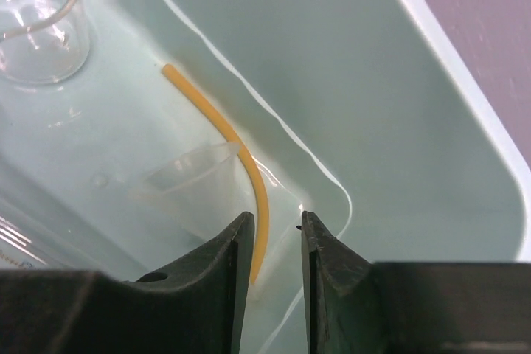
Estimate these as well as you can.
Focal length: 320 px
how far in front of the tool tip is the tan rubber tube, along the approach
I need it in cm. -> 9.6
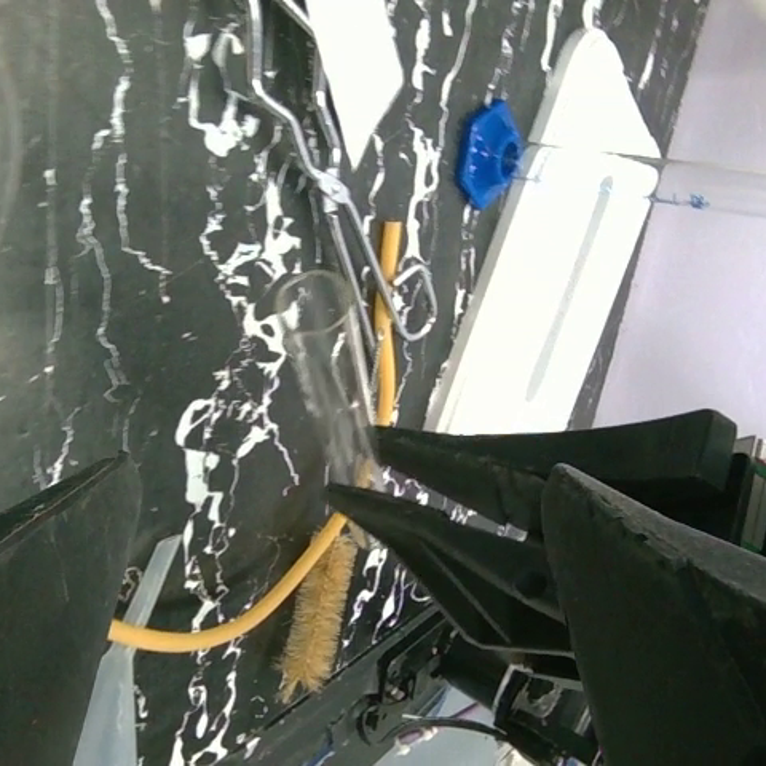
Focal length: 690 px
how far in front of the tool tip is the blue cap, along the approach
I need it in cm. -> 25.5
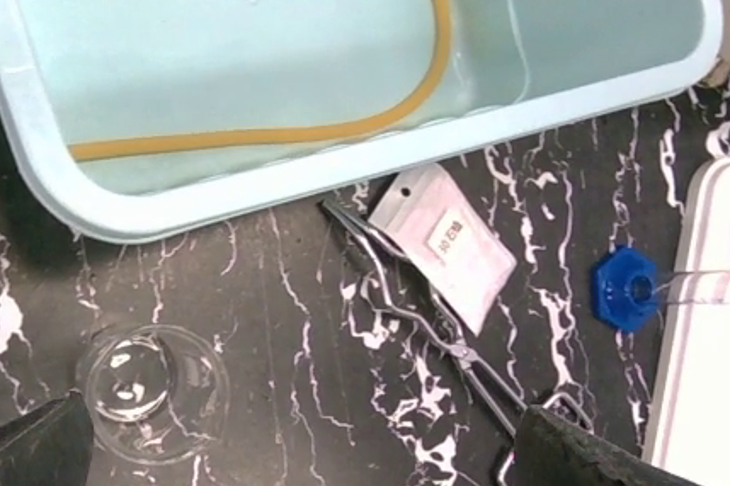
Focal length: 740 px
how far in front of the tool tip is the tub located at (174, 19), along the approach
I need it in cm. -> 26.2
